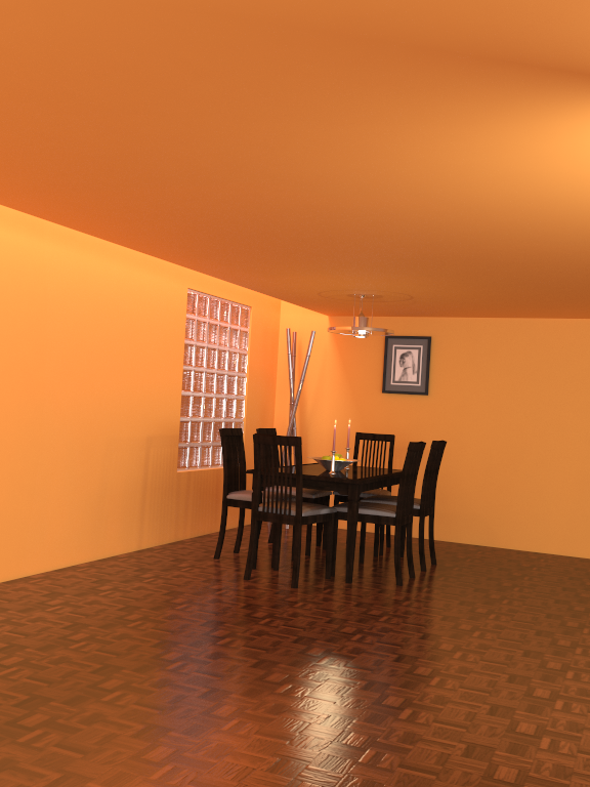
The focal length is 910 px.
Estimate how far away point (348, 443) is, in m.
5.881
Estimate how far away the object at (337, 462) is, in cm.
565.1
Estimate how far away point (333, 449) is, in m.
5.360
